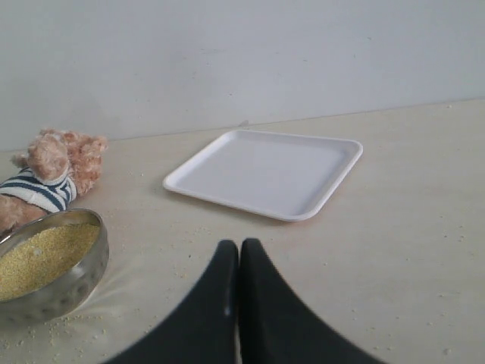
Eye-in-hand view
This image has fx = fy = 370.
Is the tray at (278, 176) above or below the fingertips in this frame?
The tray at (278, 176) appears above the fingertips in the frame.
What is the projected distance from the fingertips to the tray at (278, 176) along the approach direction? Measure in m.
0.389 m from the fingertips.
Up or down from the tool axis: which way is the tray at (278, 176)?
The gripper should go down.
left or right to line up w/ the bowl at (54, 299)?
My answer: left.
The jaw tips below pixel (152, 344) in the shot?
No.
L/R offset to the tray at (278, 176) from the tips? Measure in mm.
That's 59 mm to the right.
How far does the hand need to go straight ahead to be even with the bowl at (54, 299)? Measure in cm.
Looks like 18.7 cm.
